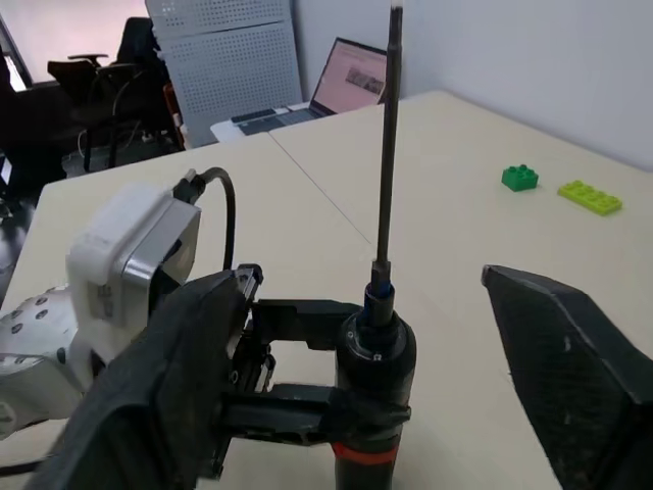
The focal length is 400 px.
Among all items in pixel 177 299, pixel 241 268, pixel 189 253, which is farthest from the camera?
pixel 241 268

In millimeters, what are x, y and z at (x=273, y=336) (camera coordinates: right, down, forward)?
(-25, 45, 200)

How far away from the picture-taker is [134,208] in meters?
0.143

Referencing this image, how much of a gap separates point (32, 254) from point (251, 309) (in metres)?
0.468

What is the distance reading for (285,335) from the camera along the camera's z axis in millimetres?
198

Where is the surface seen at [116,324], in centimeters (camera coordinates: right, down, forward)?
(-7.3, 2.8, 14.1)

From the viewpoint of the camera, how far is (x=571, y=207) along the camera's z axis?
48.2 cm

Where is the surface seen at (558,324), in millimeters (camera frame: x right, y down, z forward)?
(42, 14, 71)

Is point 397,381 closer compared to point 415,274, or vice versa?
point 397,381

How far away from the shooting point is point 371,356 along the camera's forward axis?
15.0 cm

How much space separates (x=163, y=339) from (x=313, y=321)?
126 millimetres

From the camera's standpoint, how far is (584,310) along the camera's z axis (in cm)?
7.0

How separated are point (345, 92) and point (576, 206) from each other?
74.1 centimetres

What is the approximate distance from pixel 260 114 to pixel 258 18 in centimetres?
38.7

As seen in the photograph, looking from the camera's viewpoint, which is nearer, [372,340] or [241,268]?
[372,340]

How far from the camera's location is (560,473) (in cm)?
7.2

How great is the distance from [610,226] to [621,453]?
1.574 ft

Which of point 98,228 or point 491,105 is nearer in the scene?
point 98,228

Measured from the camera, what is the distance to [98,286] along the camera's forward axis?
13.2 centimetres

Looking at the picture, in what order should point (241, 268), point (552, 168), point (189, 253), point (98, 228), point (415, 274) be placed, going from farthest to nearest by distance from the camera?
point (552, 168)
point (415, 274)
point (241, 268)
point (189, 253)
point (98, 228)

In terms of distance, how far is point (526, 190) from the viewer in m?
0.519

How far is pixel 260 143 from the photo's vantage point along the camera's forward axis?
73.6cm
